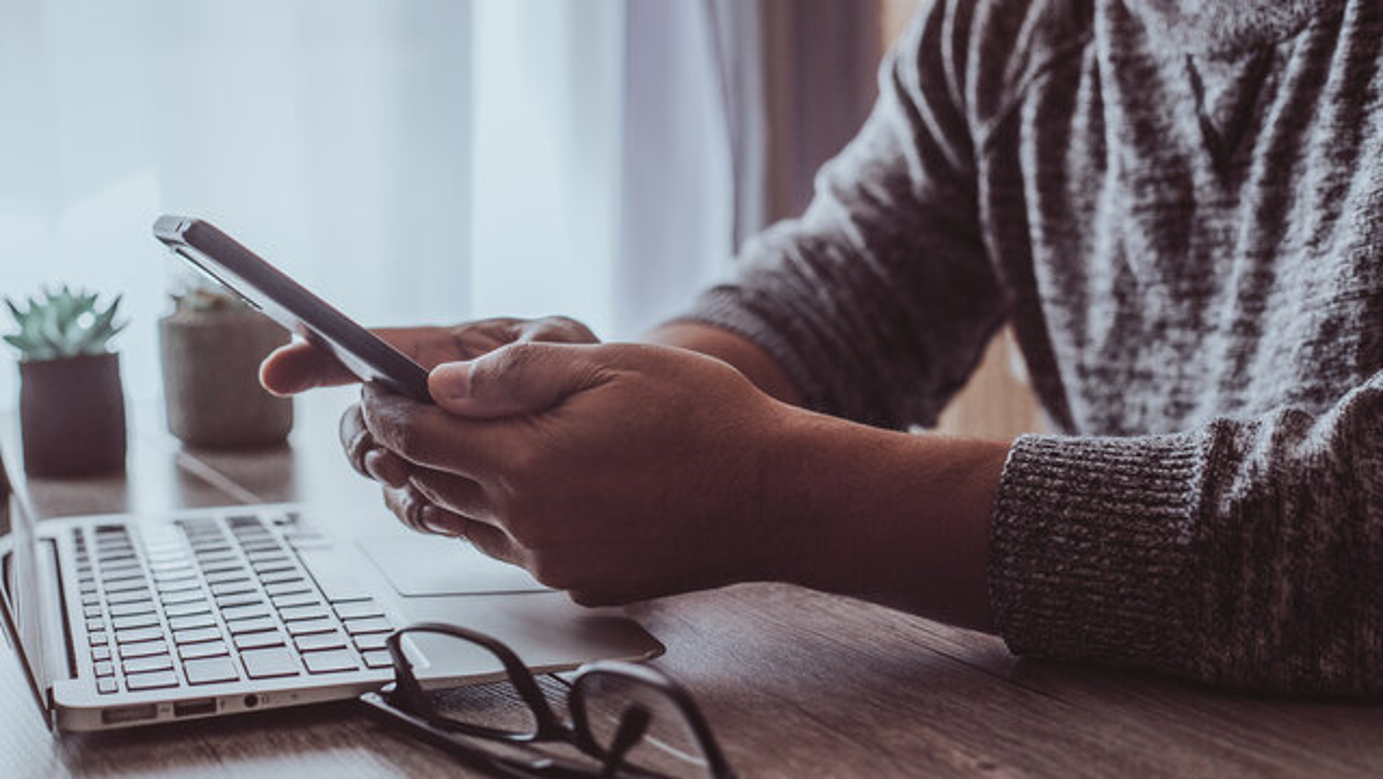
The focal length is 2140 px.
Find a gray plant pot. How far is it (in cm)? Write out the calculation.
Pixel: (221, 379)
Opposite edges: (193, 312), (247, 446)
Apparent span = √((247 − 193)² + (446 − 312)²) = 144 px
Actual span ≈ 9.3 cm
Distance from the camera = focal length × actual span ÷ apparent span = 2140 × 9.3 ÷ 144 = 138.2 cm
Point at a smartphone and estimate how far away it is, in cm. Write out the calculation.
Pixel: (291, 306)
Opposite edges: (159, 217), (431, 397)
Apparent span = √((431 − 159)² + (397 − 217)²) = 326 px
Actual span ≈ 12.7 cm
Distance from the camera = focal length × actual span ÷ apparent span = 2140 × 12.7 ÷ 326 = 83.4 cm
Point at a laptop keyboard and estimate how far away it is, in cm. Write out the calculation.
Pixel: (217, 606)
Opposite edges: (81, 591), (392, 628)
Apparent span = √((392 − 81)² + (628 − 591)²) = 313 px
Actual span ≈ 13.0 cm
Distance from the camera = focal length × actual span ÷ apparent span = 2140 × 13.0 ÷ 313 = 88.9 cm
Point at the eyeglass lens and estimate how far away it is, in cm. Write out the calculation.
Pixel: (468, 695)
Opposite edges: (405, 639), (535, 723)
Apparent span = √((535 − 405)² + (723 − 639)²) = 155 px
Actual span ≈ 5.8 cm
Distance from the camera = focal length × actual span ÷ apparent span = 2140 × 5.8 ÷ 155 = 80.1 cm
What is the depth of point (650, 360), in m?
0.85
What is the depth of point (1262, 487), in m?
0.81
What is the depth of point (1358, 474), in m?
0.82
